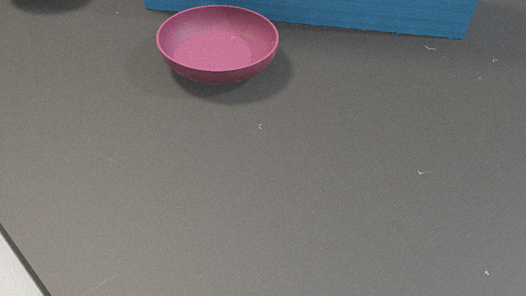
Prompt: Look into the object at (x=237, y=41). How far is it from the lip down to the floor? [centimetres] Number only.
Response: 1.6

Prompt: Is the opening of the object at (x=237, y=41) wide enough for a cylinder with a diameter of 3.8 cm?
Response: yep

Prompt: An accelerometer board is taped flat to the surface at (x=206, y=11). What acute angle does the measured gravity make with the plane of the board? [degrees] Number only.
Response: 9

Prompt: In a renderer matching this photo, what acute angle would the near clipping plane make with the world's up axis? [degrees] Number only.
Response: 45

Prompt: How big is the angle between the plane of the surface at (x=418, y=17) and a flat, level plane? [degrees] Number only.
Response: 90

